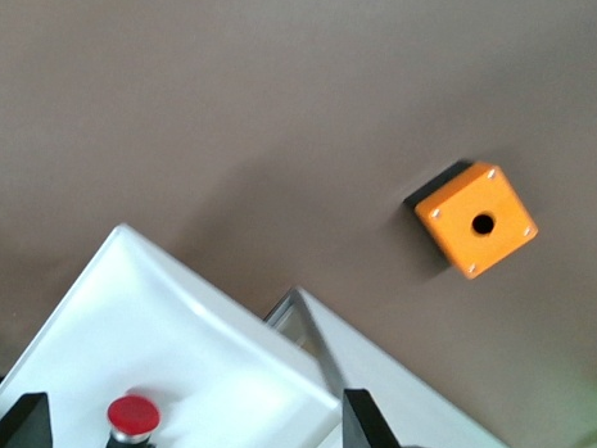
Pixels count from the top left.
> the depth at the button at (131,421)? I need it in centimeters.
34.8 centimeters.
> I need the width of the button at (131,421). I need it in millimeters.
37 millimeters.
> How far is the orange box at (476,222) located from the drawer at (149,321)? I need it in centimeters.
30.1 centimeters.
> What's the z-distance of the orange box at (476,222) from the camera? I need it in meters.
0.444 meters.
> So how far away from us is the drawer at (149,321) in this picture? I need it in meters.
0.363 meters.
